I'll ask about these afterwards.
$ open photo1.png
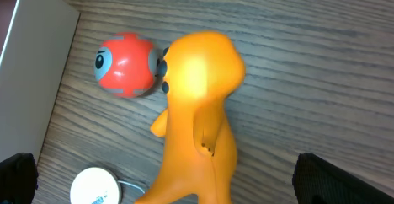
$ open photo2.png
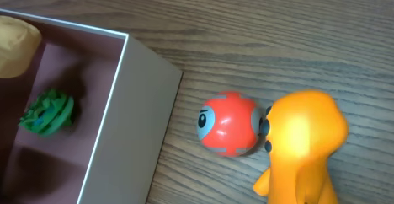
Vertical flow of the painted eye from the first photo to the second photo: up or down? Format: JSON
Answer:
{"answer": "down"}
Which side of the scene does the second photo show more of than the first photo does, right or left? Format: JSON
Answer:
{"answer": "left"}
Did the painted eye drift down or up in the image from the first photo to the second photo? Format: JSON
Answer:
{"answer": "down"}
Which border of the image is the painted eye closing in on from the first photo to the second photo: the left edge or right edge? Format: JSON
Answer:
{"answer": "right edge"}
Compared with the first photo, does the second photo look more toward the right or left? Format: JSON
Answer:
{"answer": "left"}
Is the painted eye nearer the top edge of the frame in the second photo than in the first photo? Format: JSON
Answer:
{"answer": "no"}
